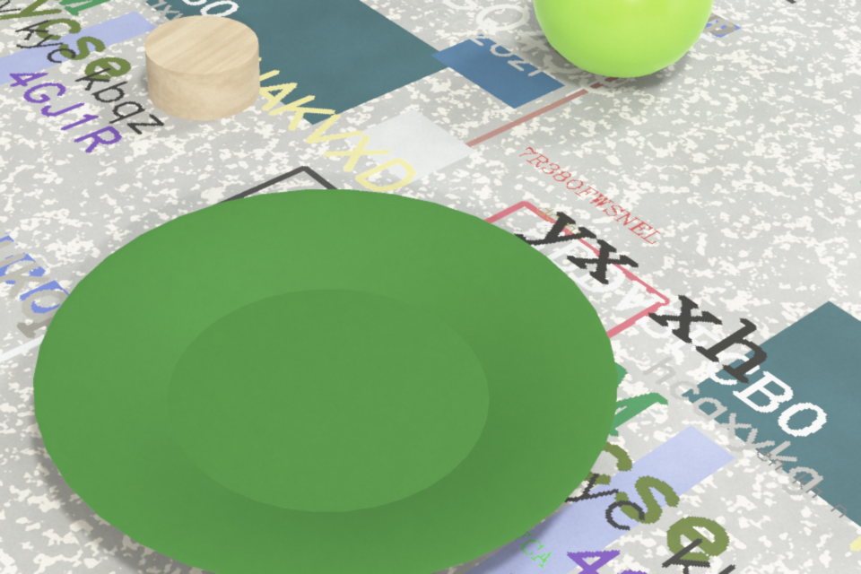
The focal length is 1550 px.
What's the depth to the cylinder at <203, 67>? 571 mm
Which of the spot at <479, 317> and the spot at <858, 90> is the camera farther from? The spot at <858, 90>
What's the camera's distance to the plate at <325, 386>? 467 mm
How far does the camera sit from the spot at <91, 289>? 478 mm
how much further back is the spot at <616, 21> compared to the spot at <220, 451> 131 mm
camera to the spot at <190, 278> distance pls 492 mm
How far does the camera sit from the spot at <407, 230>? 512 mm
